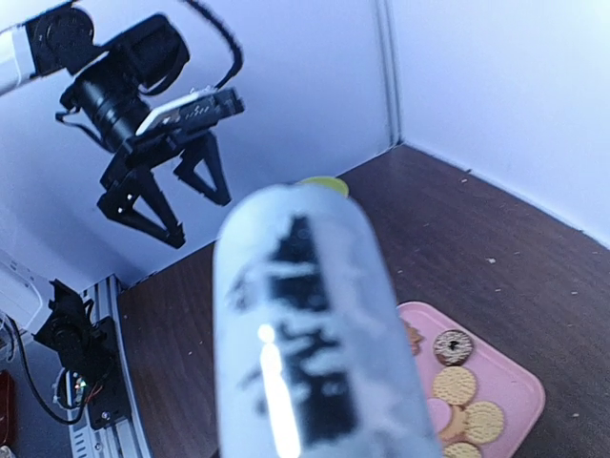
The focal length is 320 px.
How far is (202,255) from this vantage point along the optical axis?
55.9 centimetres

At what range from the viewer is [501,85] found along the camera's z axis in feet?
1.520

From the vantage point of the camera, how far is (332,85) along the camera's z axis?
630mm

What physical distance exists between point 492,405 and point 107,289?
2.103 feet

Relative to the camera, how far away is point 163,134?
26.5cm

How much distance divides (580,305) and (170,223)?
0.508 metres

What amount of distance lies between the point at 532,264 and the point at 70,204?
2.501 ft

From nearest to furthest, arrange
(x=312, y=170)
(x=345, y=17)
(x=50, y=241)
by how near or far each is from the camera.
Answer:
(x=50, y=241) → (x=345, y=17) → (x=312, y=170)

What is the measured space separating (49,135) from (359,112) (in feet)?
2.059

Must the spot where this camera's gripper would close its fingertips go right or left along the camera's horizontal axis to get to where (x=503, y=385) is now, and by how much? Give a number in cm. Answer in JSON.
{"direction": "right", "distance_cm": 21.3}

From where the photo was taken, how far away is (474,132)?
22.44 inches

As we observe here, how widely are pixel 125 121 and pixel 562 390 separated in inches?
21.29

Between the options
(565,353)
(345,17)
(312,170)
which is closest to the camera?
(565,353)

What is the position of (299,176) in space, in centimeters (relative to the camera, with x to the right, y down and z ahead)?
(-2.2, -10.7, 69.4)

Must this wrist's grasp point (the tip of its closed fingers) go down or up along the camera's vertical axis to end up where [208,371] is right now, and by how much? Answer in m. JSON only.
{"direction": "down", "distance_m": 0.133}

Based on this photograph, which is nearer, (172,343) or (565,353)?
(565,353)

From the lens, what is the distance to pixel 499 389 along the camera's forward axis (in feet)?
0.927

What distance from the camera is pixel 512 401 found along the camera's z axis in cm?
26.8

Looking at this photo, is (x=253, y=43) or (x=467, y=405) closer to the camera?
(x=467, y=405)

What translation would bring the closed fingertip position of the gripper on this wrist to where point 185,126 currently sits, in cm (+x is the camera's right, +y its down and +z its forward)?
(-10.7, -13.9, 15.8)

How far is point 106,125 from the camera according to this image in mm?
255

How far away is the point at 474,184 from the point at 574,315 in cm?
32.1

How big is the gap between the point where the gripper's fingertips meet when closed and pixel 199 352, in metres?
0.364

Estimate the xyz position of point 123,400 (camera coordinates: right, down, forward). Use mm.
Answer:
(-252, 234, 344)

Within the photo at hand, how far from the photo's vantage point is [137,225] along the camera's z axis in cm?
26.2

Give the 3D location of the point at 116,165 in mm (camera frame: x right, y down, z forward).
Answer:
(-168, -53, 244)
